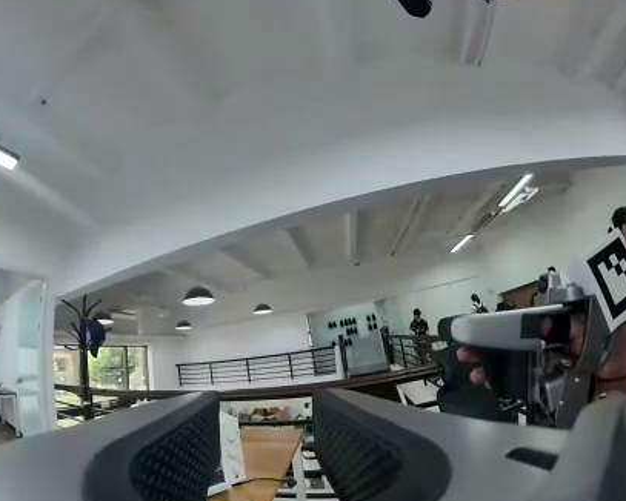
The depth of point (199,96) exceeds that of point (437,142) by 38 cm.
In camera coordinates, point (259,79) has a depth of 205 cm.
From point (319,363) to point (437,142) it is 662 cm.
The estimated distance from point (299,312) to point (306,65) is 604 cm.
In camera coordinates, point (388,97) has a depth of 185 cm.
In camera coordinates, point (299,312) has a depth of 677 cm.
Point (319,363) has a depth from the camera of 665 cm.
